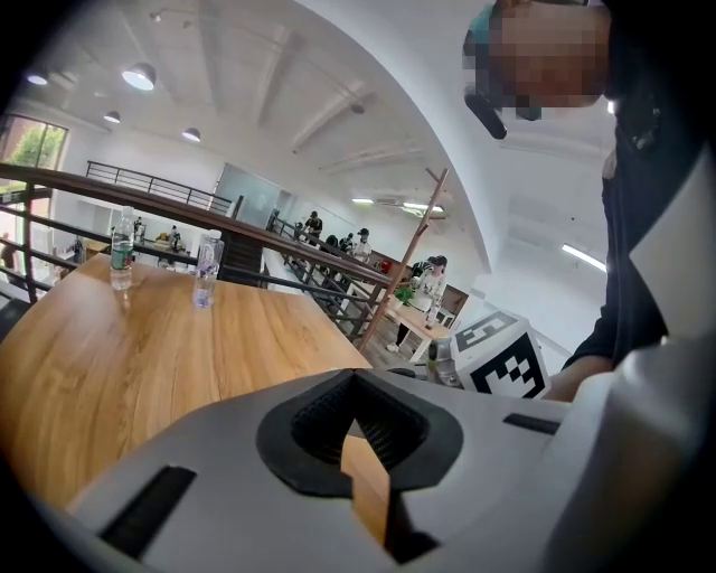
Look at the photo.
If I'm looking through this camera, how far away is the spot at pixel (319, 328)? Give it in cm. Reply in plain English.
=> The camera is separated from the spot at pixel (319, 328) by 63.8 cm.
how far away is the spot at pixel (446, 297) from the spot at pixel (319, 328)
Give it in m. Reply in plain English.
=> A straight line from the spot at pixel (319, 328) to the spot at pixel (446, 297) would be 4.353 m long.
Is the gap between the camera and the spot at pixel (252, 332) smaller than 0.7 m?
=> yes
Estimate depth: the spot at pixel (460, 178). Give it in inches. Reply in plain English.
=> The range from the camera to the spot at pixel (460, 178) is 47.5 in.
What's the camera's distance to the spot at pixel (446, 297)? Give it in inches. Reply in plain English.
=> Relative to the camera, the spot at pixel (446, 297) sits at a depth of 163.5 in.
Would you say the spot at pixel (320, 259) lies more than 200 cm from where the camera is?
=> no
